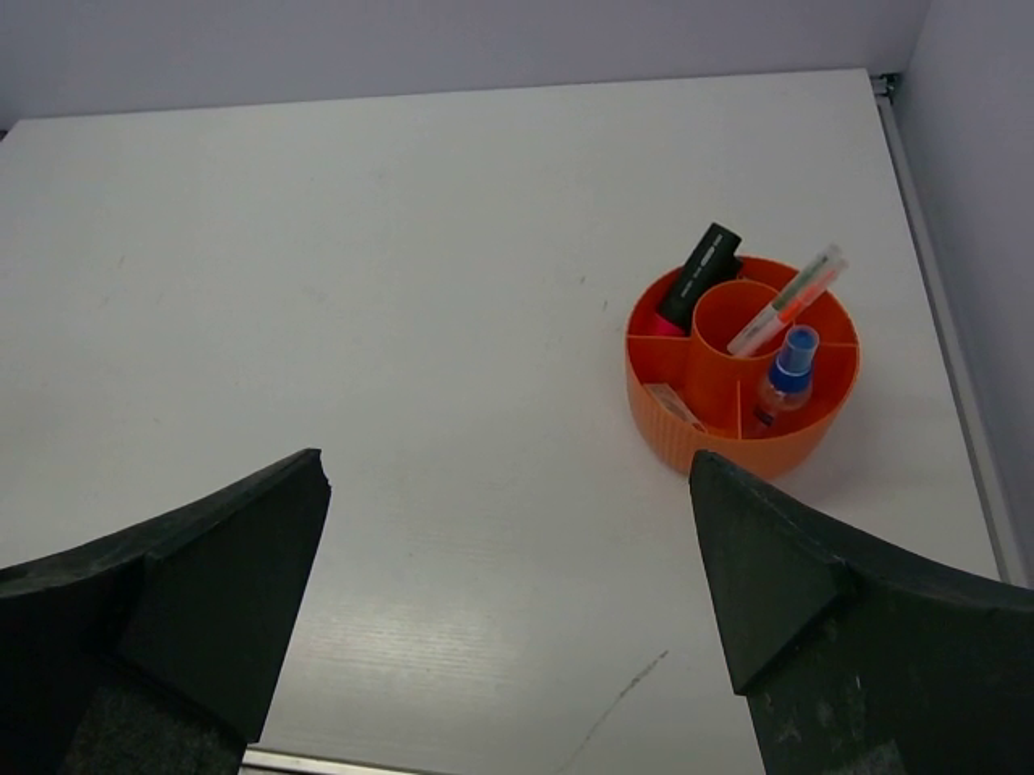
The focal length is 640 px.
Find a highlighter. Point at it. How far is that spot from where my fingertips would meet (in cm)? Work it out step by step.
Where the fingertips would meet: pixel (506, 464), depth ≈ 14.9 cm
Highlighter: pixel (713, 262), depth ≈ 42.7 cm
Forward = object depth − fingertip depth = 42.7 − 14.9 = 27.8 cm
Right of the fingertips ≈ 12.9 cm
Down from the fingertips ≈ -10.0 cm
Total distance = √(forward² + right² + down²) = √(27.8² + 12.9² + (-10.0)²) = 32.2 cm
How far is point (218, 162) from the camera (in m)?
0.75
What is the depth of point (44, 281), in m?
0.68
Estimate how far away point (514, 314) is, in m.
0.57
